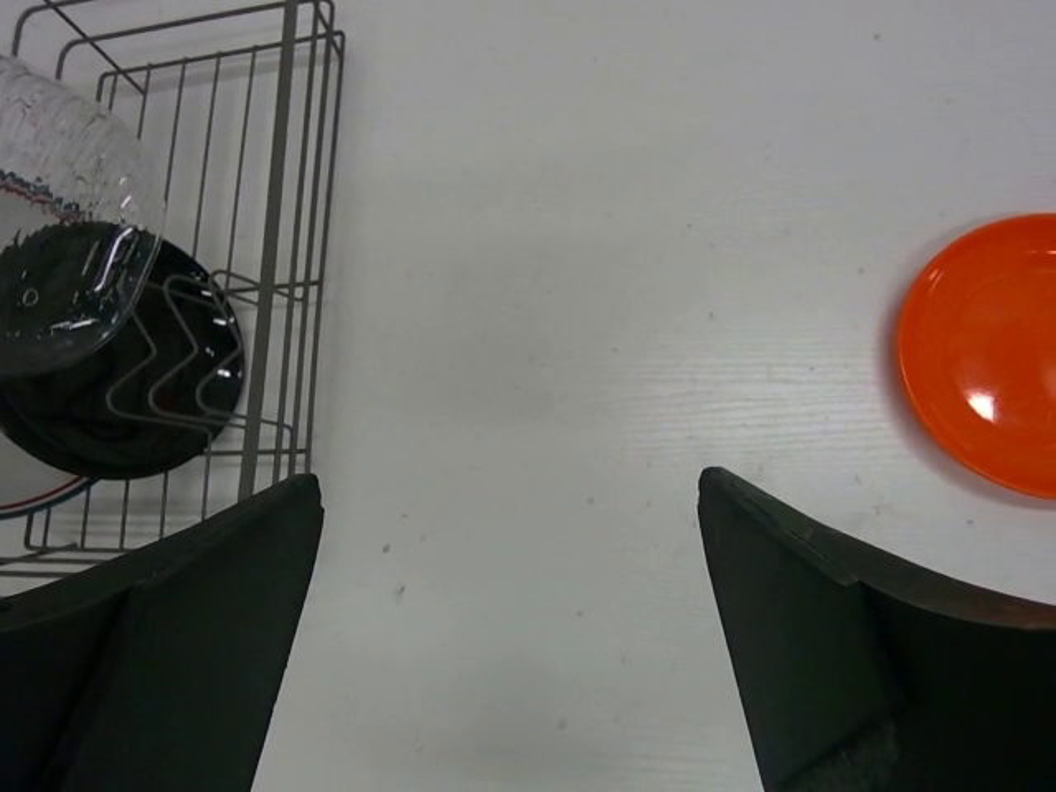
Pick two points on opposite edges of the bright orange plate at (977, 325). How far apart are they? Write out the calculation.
True size: about 12.9 cm
Edge pixels: (976, 230), (976, 471)
Size in the image = 471 - 230 = 241 px
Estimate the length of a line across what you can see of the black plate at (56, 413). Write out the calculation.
True size: about 13.2 cm
Edge pixels: (46, 463), (230, 307)
Size in the image = sqrt((230 - 46)^2 + (463 - 307)^2) = 241 px
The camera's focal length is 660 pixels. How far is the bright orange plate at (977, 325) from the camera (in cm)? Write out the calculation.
Distance from the camera = focal length * true size / size in the image = 660 * 12.9 / 241 = 35.3 cm
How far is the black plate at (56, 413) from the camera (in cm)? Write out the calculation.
Distance from the camera = focal length * true size / size in the image = 660 * 13.2 / 241 = 36.1 cm
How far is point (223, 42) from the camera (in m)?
0.506
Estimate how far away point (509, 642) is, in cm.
36.8
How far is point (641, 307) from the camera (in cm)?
39.1
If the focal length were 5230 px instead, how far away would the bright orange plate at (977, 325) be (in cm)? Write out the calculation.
Distance from the camera = focal length * true size / size in the image = 5230 * 12.9 / 241 = 279.9 cm
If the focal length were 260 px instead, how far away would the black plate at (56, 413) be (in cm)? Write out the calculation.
Distance from the camera = focal length * true size / size in the image = 260 * 13.2 / 241 = 14.2 cm
